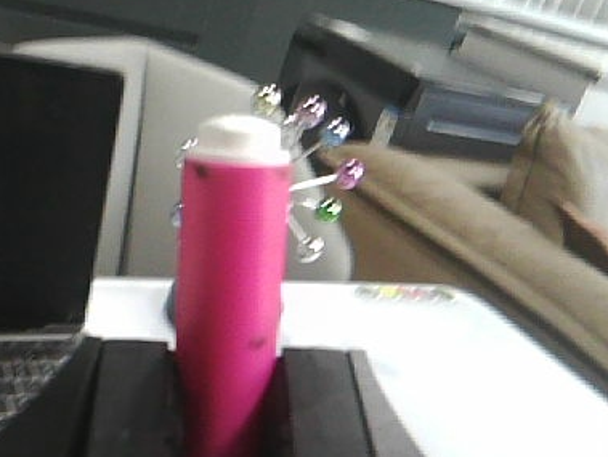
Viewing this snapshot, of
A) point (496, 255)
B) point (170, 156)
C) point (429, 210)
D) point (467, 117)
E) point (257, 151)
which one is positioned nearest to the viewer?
point (257, 151)

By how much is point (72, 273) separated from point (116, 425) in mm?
529

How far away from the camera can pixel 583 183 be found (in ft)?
5.503

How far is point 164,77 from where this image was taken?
0.936m

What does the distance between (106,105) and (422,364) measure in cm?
39.3

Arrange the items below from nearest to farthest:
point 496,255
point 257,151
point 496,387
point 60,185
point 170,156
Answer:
point 257,151 < point 60,185 < point 496,387 < point 170,156 < point 496,255

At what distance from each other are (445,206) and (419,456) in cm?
145.8

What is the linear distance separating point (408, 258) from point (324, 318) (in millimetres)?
774

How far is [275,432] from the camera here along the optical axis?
10.0cm

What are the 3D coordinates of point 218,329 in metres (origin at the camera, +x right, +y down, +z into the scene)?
(-0.011, 0.013, 0.103)

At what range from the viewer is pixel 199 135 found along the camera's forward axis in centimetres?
10.3

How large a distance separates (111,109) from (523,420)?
0.457 metres

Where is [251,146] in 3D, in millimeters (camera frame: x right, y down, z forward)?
(-7, -10, 99)

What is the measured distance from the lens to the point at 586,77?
2127 mm

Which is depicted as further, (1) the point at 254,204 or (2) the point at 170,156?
(2) the point at 170,156

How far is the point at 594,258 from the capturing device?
1400 millimetres

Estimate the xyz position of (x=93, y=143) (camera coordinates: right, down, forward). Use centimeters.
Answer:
(-15.6, -6.4, 57.5)

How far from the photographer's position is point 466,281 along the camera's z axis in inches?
56.60

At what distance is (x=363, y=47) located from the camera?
206.3cm

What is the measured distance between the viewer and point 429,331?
2.765 ft

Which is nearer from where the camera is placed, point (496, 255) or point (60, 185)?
point (60, 185)

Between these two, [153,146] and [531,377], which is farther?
[153,146]
